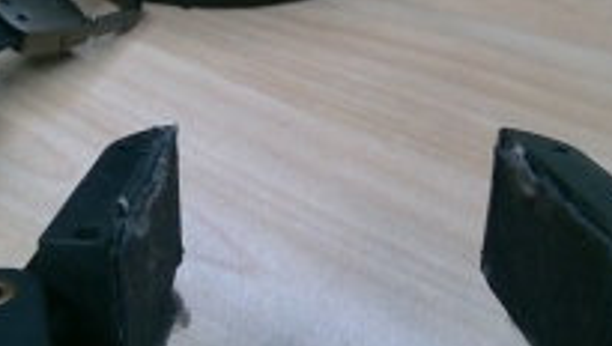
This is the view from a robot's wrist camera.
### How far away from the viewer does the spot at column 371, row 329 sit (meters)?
0.136

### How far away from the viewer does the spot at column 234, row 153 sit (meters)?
0.161

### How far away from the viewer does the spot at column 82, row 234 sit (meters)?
0.071

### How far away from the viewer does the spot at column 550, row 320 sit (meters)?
0.086

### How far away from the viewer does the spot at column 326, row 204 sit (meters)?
0.155

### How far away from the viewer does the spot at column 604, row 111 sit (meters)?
0.184

